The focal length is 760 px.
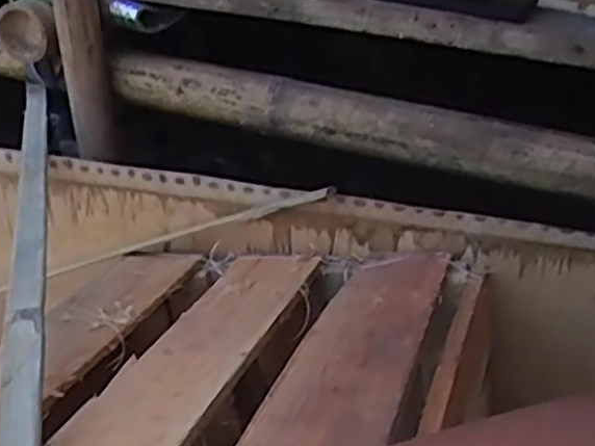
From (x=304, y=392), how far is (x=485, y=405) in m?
0.286

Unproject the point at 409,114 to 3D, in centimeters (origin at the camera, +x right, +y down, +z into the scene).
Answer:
(11.7, -11.4, 79.6)

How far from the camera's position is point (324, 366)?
0.530 m

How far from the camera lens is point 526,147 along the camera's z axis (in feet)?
2.515

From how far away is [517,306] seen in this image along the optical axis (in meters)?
0.681

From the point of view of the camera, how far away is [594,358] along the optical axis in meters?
0.688

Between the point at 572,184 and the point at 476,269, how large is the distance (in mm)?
170

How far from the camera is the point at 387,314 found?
1.968ft

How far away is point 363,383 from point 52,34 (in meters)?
0.581

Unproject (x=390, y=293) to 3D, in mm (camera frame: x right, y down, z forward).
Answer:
(77, 59, 630)

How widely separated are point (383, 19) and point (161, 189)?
0.281 metres

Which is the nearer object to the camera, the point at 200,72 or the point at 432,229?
the point at 432,229

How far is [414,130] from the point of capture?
79.3cm

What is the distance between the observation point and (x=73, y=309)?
664mm

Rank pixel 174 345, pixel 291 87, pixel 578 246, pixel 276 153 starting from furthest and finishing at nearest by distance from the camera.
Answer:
1. pixel 276 153
2. pixel 291 87
3. pixel 578 246
4. pixel 174 345

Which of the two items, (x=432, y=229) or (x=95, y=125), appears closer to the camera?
(x=432, y=229)

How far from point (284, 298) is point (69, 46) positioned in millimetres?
409

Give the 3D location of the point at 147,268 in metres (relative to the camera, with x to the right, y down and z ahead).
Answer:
(-0.146, 0.044, 0.741)

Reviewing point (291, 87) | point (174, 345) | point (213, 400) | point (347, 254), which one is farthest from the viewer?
point (291, 87)

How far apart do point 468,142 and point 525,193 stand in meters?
0.084

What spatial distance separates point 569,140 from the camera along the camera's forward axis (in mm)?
767

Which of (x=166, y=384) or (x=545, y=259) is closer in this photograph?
(x=166, y=384)

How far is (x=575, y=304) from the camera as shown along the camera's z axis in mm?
675
